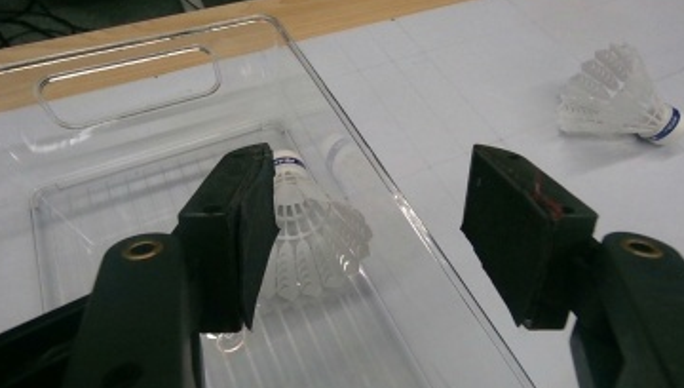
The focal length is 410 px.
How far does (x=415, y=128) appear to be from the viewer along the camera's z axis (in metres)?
0.287

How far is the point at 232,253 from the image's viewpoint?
0.079 m

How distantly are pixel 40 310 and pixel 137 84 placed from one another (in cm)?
16.3

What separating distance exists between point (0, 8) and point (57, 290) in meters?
1.701

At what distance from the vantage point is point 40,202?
0.762 ft

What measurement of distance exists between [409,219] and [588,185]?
0.592ft

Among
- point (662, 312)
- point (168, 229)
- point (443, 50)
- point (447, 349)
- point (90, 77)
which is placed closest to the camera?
point (662, 312)

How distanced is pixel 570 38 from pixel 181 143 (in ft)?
1.107

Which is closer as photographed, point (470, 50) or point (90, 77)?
point (90, 77)

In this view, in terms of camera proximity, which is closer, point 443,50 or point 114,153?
point 114,153

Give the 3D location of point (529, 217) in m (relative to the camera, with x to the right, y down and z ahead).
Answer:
(0.038, 0.005, 0.082)

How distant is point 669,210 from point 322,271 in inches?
9.09

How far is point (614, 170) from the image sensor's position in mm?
278

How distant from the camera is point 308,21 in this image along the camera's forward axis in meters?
0.374

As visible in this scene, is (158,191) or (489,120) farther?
(489,120)

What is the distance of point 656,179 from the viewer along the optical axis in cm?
27.6

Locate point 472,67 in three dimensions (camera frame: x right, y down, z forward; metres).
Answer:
(0.104, -0.101, 0.329)

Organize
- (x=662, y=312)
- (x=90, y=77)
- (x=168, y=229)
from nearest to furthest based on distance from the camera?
1. (x=662, y=312)
2. (x=168, y=229)
3. (x=90, y=77)

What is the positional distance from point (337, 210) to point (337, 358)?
0.072 metres

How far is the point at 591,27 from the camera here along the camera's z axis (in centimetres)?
37.5

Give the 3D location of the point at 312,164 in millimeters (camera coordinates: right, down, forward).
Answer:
(-19, -18, 261)

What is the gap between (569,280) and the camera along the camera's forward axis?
3.10 inches

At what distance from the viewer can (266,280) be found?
211mm
